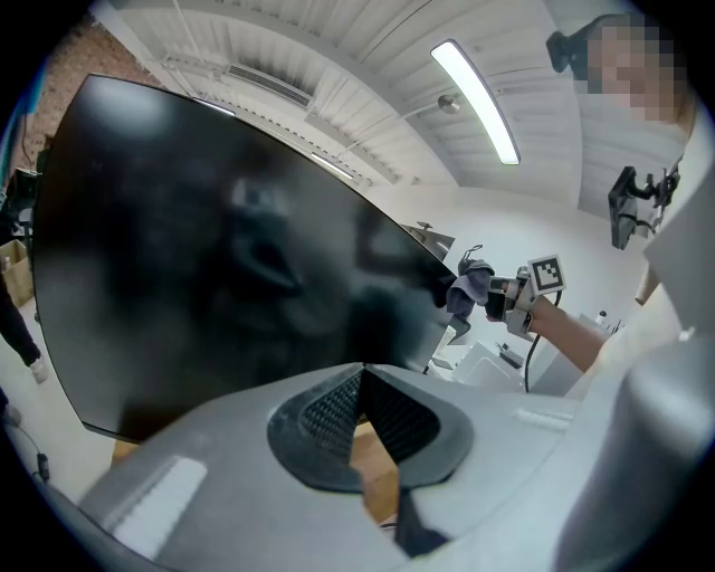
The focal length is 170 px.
farther from camera (pixel [373, 158] vs pixel [451, 143]): Pixel [373, 158]
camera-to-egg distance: Not visible
cloth (x, y): [469, 285]
